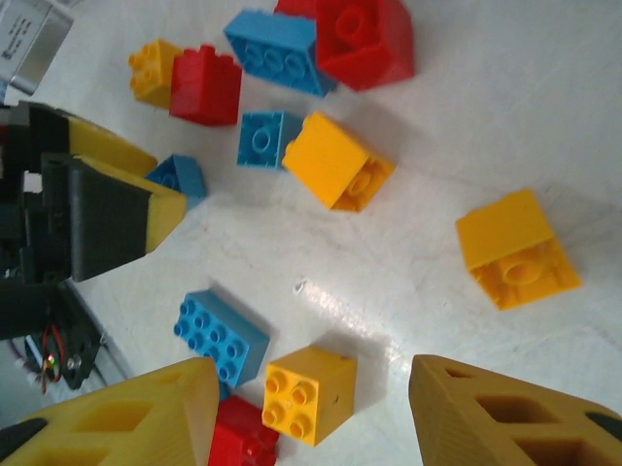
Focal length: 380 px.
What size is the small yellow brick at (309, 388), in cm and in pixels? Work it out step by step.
Physical size ≈ 5.1 cm
Edges: (305, 443), (313, 346)
Size in pixels = √((313 − 305)² + (443 − 346)²) = 97 px
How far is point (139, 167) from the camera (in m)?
0.278
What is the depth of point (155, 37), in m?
0.310
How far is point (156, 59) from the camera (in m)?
0.245
